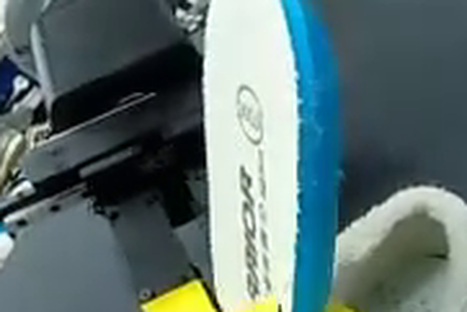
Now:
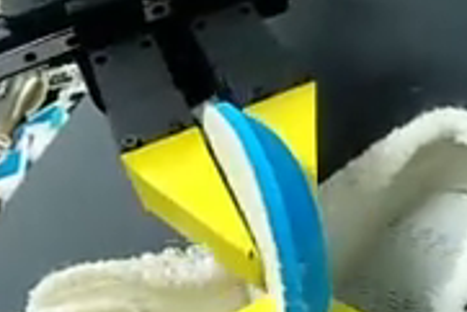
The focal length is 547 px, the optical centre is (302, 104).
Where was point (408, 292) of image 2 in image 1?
out of view
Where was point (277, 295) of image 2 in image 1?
moved
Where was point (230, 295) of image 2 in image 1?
out of view
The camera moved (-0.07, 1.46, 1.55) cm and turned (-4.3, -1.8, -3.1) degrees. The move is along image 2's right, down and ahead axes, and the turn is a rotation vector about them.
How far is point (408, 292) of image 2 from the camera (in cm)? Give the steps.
Same point in image 1: out of view, so can't triangulate
Depth by eye ~ 17.2 cm
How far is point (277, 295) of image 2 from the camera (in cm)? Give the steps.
Same point in image 1: it moved, so can't triangulate
Depth by eye ~ 9.8 cm
